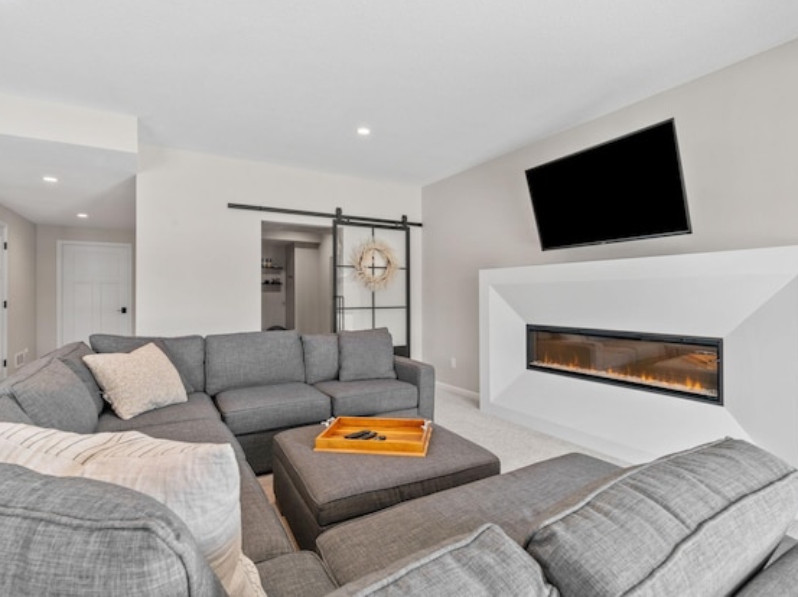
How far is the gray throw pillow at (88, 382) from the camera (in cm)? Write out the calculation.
Edge pixels: (67, 356), (104, 412)
Real span ~ 35.5 cm
Span in pixels = sqrt((104 - 67)**2 + (412 - 356)**2) = 67 px
Focal length ~ 430 px
Depth = focal length * real span / span in pixels = 430 * 35.5 / 67 = 227.8 cm
